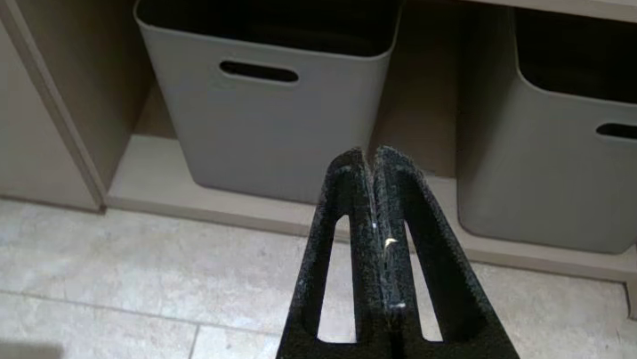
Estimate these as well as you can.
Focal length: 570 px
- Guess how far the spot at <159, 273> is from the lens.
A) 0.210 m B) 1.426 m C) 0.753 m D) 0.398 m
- C
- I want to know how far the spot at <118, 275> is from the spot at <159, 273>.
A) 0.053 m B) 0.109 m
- A
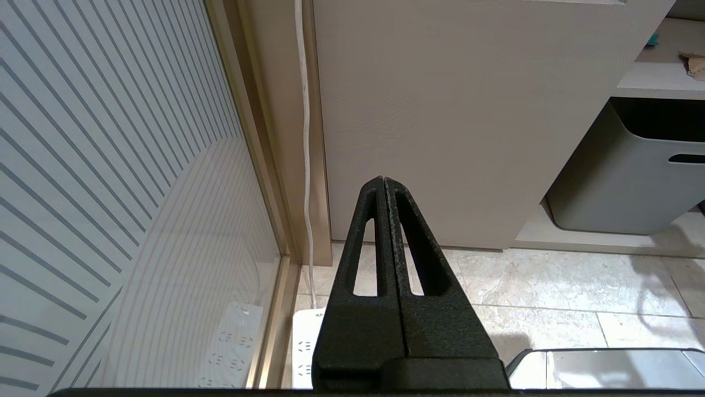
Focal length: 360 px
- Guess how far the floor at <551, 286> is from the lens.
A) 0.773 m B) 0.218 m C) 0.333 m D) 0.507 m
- A
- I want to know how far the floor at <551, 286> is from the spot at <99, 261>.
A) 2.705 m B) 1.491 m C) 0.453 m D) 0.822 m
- D
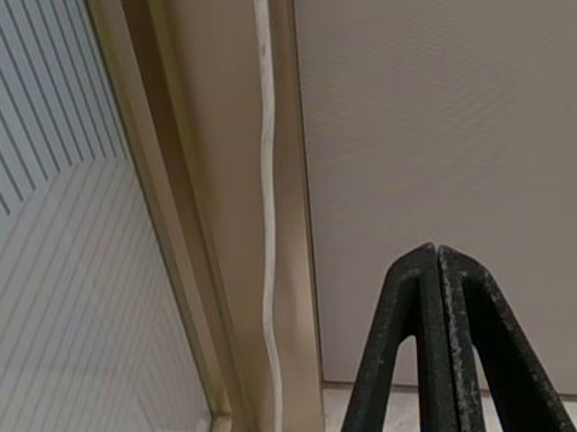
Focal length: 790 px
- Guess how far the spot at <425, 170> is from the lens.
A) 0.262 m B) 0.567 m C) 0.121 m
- B
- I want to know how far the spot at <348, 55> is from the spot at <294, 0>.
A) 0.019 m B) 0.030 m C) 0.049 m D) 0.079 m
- C
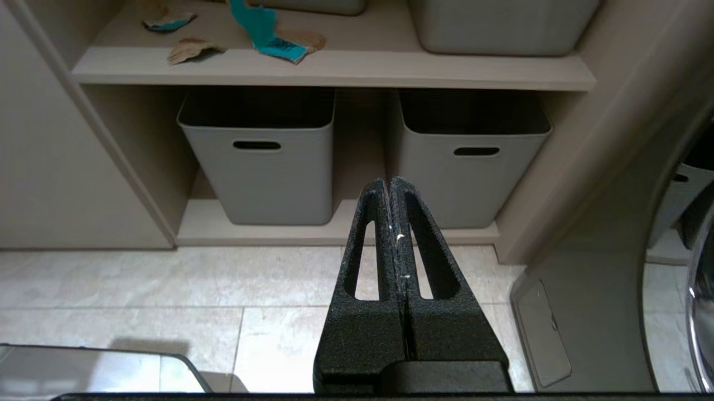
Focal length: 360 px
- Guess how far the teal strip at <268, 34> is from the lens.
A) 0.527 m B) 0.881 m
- A
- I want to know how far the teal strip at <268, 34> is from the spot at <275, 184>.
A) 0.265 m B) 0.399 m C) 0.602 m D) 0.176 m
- A
